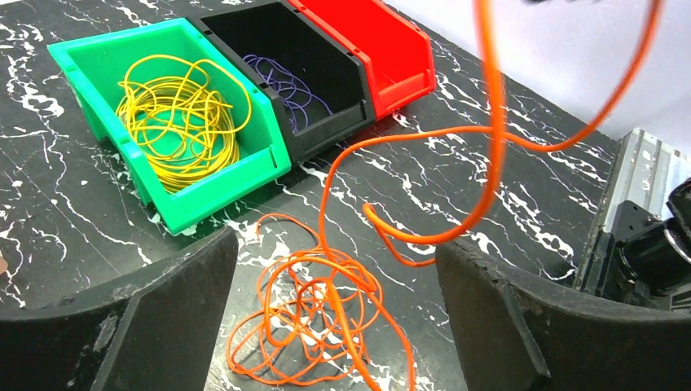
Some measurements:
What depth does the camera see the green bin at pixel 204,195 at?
28.2 cm
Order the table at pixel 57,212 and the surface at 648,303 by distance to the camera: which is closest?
the table at pixel 57,212
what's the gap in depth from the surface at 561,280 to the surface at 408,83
6.2 cm
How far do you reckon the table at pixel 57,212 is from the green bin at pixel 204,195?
12.7 cm
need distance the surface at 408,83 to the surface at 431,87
4.4 cm
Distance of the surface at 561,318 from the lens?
6.5 cm
